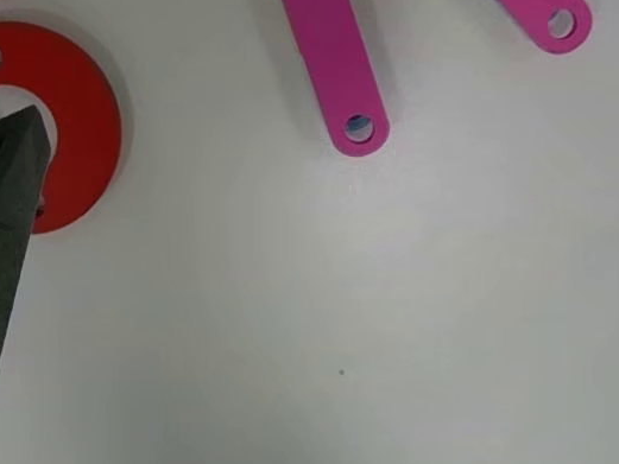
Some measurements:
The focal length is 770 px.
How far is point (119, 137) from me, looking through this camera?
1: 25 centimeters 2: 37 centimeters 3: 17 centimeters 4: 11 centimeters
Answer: 1
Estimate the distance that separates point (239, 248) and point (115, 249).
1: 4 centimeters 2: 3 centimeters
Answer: 1
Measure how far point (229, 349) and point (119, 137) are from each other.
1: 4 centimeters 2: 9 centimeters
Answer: 2
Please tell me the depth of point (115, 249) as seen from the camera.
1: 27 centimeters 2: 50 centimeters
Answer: 1
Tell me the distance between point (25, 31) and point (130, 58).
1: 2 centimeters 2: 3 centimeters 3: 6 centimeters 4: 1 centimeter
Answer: 2
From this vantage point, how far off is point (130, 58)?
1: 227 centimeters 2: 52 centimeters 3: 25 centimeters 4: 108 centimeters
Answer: 3
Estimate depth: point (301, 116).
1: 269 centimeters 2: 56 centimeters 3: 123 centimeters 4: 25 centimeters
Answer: 4
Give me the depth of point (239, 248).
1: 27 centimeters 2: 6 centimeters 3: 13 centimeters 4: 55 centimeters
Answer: 1
